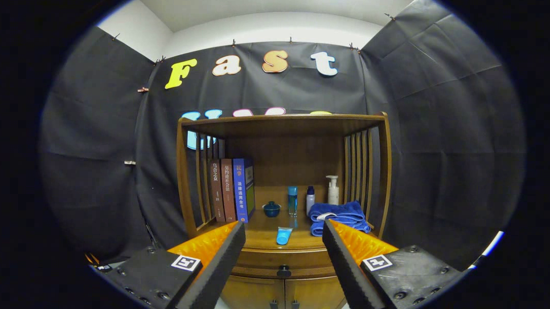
closest to cam between the white pump bottle seen at (332, 190) and pixel (227, 127)? pixel (227, 127)
Give me the depth of pixel (347, 184). (in cm) Number only. 66.0
the camera and pixel (232, 72) less than 64 cm apart? Yes or no? no
Next: pixel (231, 100) or pixel (263, 213), which is closer to the camera? pixel (263, 213)
Depth estimate for pixel (341, 64), please. (in cm) Number only. 110.9
How far back from the lens is pixel (290, 221), in cm? Number only. 56.7
